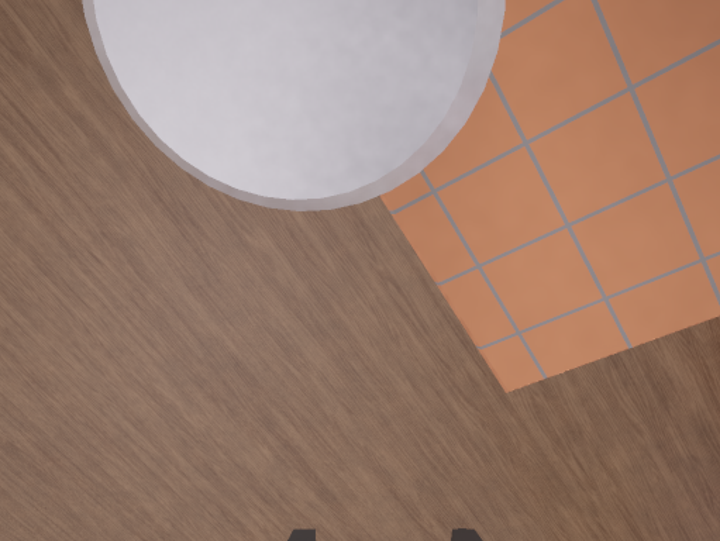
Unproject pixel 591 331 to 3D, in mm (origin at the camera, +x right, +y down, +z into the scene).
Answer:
(93, 25, 260)

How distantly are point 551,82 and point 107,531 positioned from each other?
2.07 meters

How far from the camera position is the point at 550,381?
55.32 inches

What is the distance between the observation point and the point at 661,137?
22.0 centimetres

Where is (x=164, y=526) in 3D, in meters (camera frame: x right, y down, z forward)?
(-0.582, 0.760, 1.848)

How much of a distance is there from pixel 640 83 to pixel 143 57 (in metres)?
0.17

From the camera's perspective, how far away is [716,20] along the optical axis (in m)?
0.20

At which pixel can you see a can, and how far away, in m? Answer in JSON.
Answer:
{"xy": [296, 51], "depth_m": 0.100}

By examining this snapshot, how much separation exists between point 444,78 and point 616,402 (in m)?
1.46

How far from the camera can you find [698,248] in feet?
0.78

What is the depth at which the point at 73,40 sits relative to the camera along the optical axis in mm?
1164

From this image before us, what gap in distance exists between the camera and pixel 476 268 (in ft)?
0.83

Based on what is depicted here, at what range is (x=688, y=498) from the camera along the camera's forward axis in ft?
5.00

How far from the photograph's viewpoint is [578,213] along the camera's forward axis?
23.6 centimetres
